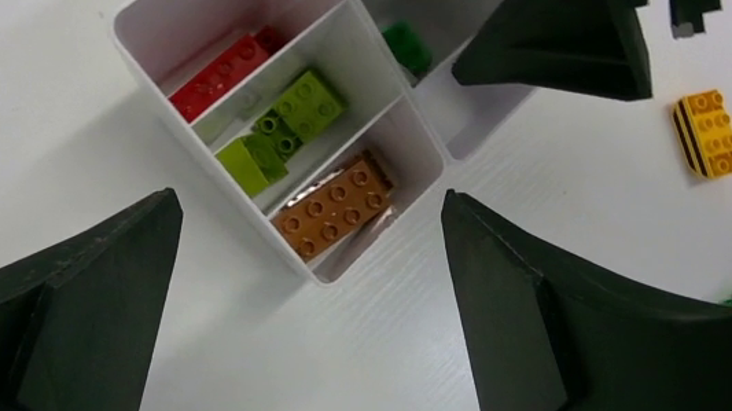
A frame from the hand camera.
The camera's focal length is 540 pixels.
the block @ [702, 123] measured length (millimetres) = 61
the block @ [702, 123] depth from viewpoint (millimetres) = 388
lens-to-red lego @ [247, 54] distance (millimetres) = 303
